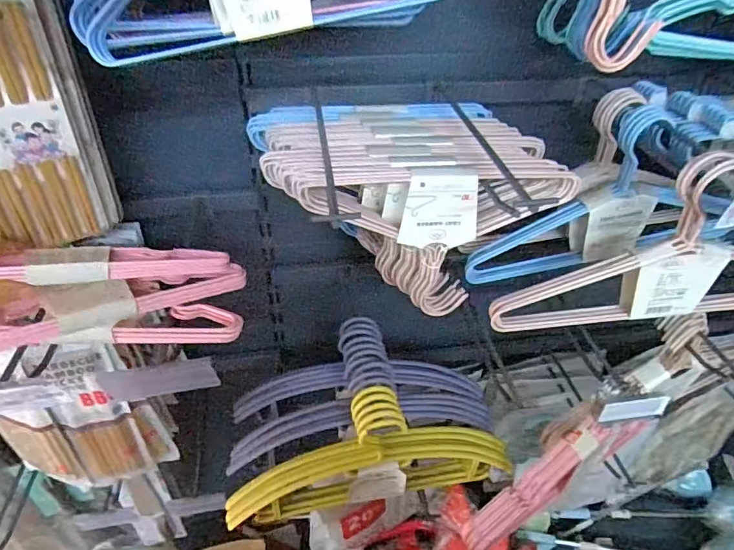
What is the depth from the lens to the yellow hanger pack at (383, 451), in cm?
66.2
